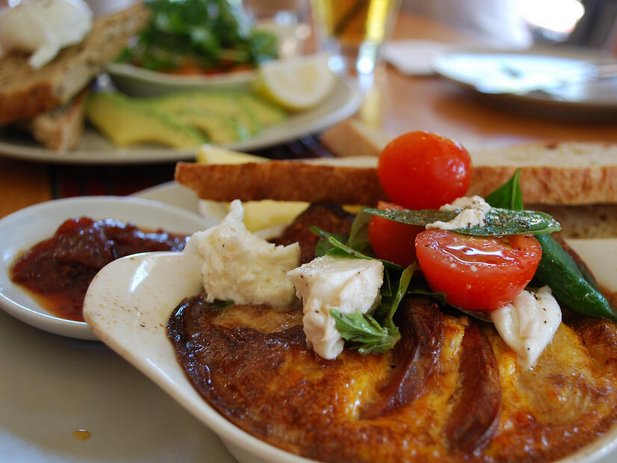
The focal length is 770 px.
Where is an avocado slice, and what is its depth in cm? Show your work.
Pixel: (138, 123)
Edge pixels: (86, 106), (205, 141)
Size in pixels = sqrt((205 - 86)**2 + (141 - 106)**2) = 124 px
Actual size ~ 7.5 cm
Depth = focal length * actual size / size in pixels = 770 * 7.5 / 124 = 46.6 cm
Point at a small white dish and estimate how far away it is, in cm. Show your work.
Pixel: (171, 82)
Edge pixels: (111, 77), (255, 77)
Size in pixels = 255 - 111 = 144 px
Actual size ~ 9.7 cm
Depth = focal length * actual size / size in pixels = 770 * 9.7 / 144 = 51.9 cm
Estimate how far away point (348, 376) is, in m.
0.25
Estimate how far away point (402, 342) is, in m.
0.26
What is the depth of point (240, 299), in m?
0.28
